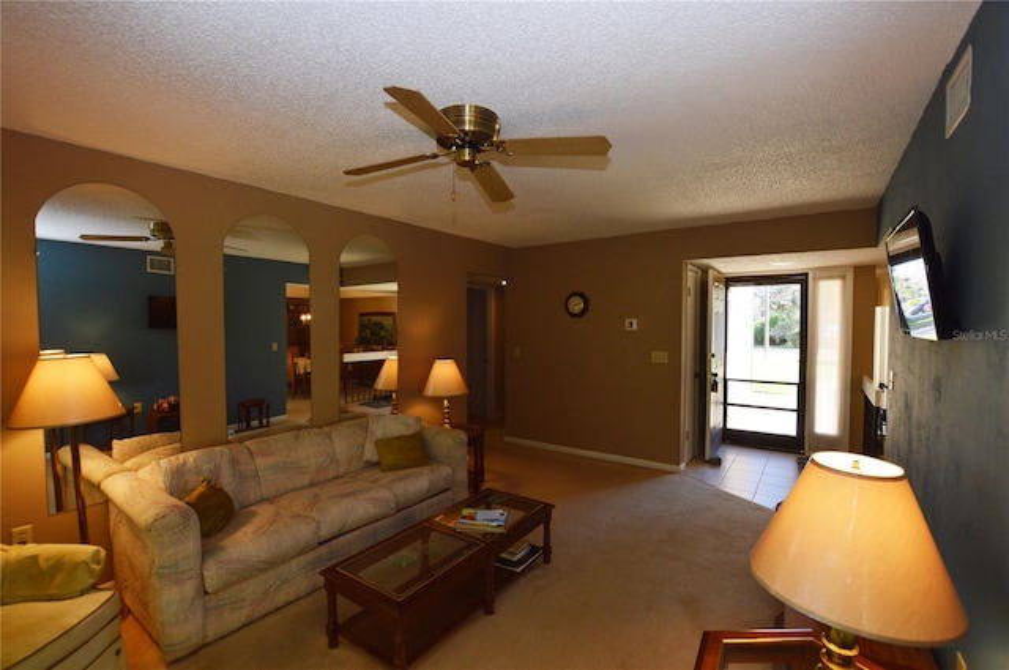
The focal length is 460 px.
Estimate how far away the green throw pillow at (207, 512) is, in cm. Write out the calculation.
Opposite edges: (199, 483), (223, 530)
True span ≈ 27.6 cm
Span in pixels = √((223 - 199)² + (530 - 483)²) = 53 px
Distance from the camera = focal length · true span / span in pixels = 460 · 27.6 / 53 = 239.5 cm
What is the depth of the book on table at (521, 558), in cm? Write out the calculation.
Opposite edges: (501, 568), (540, 545)
True span ≈ 27.5 cm
Span in pixels = √((540 - 501)² + (568 - 545)²) = 45 px
Distance from the camera = focal length · true span / span in pixels = 460 · 27.5 / 45 = 281.1 cm
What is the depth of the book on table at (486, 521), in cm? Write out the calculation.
Opposite edges: (458, 518), (507, 520)
True span ≈ 29.2 cm
Span in pixels = √((507 - 458)² + (520 - 518)²) = 49 px
Distance from the camera = focal length · true span / span in pixels = 460 · 29.2 / 49 = 274.1 cm
